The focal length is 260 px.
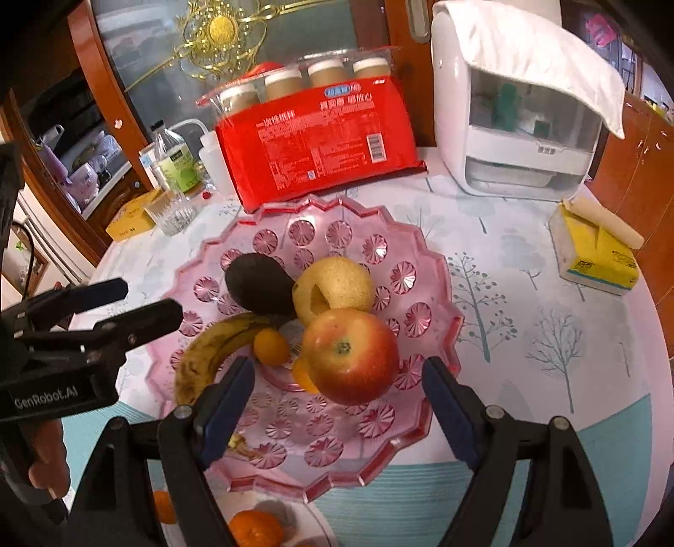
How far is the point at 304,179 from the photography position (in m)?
0.339

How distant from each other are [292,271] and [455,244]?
19.6 centimetres

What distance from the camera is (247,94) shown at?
0.268 meters

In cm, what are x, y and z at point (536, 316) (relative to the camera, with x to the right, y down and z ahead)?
(21.2, 2.9, 21.5)

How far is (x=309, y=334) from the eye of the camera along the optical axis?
171mm

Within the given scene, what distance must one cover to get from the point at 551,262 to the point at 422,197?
0.206 metres

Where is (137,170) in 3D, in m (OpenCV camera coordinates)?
(-0.589, -0.352, 0.525)

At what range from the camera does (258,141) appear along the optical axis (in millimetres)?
300

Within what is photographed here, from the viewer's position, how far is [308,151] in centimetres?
31.7

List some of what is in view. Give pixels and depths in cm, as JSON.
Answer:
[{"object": "apple", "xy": [349, 356], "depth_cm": 15.5}, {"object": "pear", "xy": [337, 286], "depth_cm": 20.0}, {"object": "avocado", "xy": [259, 284], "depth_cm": 23.0}]

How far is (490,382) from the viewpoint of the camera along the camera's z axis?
0.194 meters

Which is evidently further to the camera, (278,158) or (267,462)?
(278,158)

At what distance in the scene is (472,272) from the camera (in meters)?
0.260

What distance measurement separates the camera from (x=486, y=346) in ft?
0.698

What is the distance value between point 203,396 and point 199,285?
0.203 metres

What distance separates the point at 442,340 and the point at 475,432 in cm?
10.3

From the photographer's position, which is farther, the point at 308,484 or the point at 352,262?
the point at 352,262

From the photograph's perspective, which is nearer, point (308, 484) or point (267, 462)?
point (308, 484)
